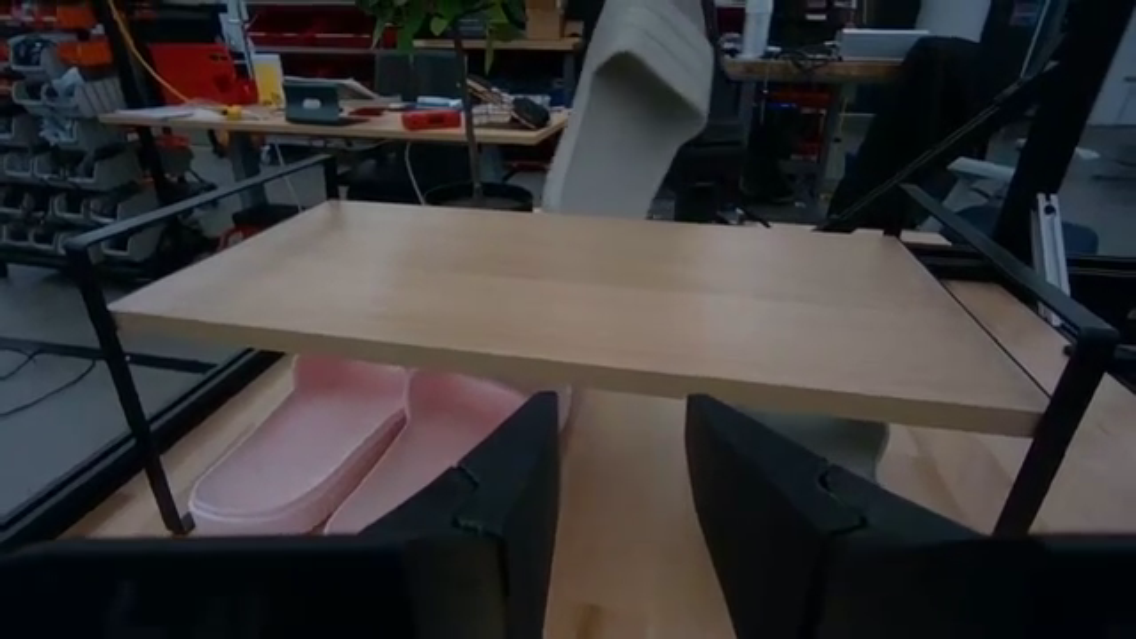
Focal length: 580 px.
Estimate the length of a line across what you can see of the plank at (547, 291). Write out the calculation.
Real size ≈ 39.1 cm
Opposite edges: (218, 255), (989, 340)
Apparent size = √((989 - 218)² + (340 - 255)²) = 776 px
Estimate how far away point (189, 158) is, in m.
3.11
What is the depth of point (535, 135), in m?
2.05
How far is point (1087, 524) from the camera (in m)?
0.35
